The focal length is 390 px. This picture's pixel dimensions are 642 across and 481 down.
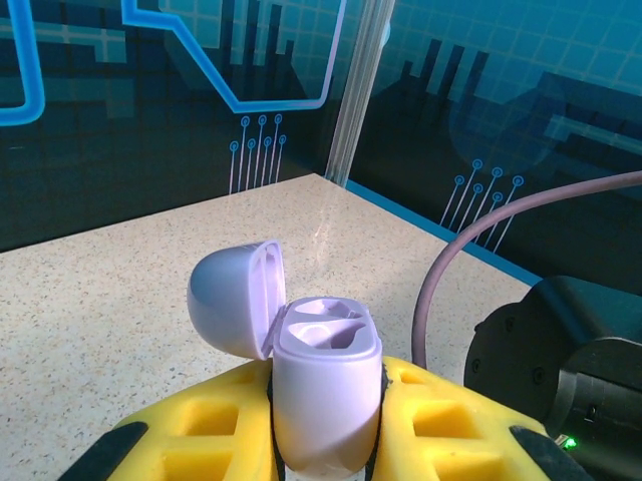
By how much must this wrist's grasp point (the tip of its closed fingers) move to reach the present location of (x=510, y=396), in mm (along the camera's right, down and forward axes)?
(72, 26, 57)

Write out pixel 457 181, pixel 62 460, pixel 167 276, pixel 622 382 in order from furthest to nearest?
1. pixel 457 181
2. pixel 167 276
3. pixel 62 460
4. pixel 622 382

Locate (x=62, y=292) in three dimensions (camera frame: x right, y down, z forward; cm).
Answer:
(-27.0, 5.5, 40.5)

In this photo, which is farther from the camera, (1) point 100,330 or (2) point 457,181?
(2) point 457,181

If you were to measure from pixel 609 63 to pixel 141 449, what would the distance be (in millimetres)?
694

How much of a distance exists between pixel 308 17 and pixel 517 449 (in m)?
0.685

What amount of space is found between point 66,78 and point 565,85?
25.78 inches

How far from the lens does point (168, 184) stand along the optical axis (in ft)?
1.864

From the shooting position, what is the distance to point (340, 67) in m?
0.737

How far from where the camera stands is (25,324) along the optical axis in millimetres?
362

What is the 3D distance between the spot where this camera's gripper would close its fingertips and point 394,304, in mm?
427

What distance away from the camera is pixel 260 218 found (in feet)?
2.043

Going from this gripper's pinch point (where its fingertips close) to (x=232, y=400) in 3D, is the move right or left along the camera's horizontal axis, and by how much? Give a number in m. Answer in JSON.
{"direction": "left", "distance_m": 0.018}

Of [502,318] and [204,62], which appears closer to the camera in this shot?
[502,318]

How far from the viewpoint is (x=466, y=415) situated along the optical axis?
0.228ft

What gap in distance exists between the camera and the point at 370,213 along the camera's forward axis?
72.2cm

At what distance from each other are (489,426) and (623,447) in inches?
4.21

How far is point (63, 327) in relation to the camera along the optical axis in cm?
36.8

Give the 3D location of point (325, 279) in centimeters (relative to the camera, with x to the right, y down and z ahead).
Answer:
(0.6, 5.2, 52.2)

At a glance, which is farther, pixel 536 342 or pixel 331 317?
pixel 536 342

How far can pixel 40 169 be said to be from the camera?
16.97 inches

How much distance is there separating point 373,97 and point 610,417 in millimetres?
731

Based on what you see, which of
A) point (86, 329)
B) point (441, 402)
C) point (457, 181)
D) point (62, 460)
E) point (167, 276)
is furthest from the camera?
point (457, 181)

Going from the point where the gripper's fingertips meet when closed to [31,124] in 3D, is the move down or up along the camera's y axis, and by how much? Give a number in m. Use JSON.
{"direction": "up", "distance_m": 0.155}

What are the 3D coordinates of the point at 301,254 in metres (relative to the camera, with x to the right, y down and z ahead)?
(-0.028, 0.020, 0.560)

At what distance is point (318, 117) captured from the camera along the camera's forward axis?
757mm

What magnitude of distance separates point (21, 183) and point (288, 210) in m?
0.363
